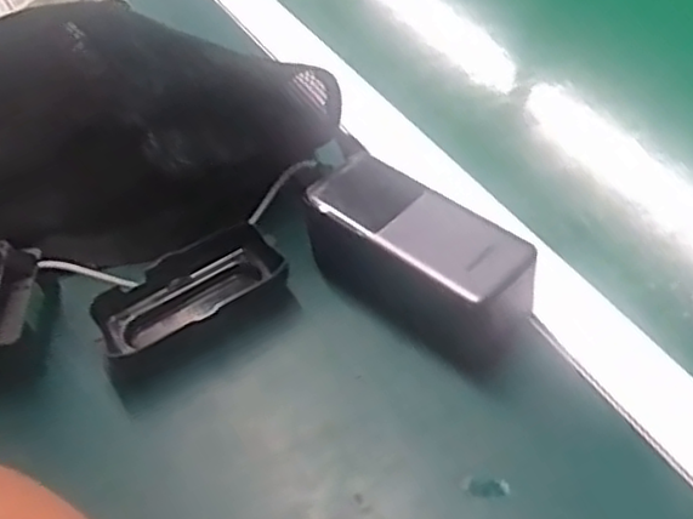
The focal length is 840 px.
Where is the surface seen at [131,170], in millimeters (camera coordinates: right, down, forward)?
(-138, -57, 534)

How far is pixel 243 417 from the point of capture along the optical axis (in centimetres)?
44.4

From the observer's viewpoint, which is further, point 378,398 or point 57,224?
point 57,224

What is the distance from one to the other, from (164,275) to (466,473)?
205mm

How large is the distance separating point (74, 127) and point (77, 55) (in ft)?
0.158

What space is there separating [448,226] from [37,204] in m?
0.275

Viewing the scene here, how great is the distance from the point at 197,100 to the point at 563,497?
1.019 feet

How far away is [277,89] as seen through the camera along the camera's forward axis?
1.641ft

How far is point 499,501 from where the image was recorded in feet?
1.281

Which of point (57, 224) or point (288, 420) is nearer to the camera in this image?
point (288, 420)

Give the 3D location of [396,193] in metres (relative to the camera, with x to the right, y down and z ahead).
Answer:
(0.027, -0.037, 0.463)

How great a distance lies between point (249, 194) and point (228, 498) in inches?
7.42

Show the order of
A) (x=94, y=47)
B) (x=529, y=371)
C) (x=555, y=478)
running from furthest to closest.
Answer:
(x=94, y=47), (x=529, y=371), (x=555, y=478)

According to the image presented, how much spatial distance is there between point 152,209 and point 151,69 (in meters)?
0.086

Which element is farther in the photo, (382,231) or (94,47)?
(94,47)

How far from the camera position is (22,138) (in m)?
0.541

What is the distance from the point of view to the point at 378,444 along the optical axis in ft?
1.368

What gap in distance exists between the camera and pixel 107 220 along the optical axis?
52.7 centimetres

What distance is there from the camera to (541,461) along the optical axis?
0.397 m

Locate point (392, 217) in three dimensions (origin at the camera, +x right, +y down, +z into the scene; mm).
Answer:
(25, -23, 454)

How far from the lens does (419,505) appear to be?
0.392 meters

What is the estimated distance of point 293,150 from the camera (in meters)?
0.514

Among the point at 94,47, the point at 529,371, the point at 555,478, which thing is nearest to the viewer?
the point at 555,478
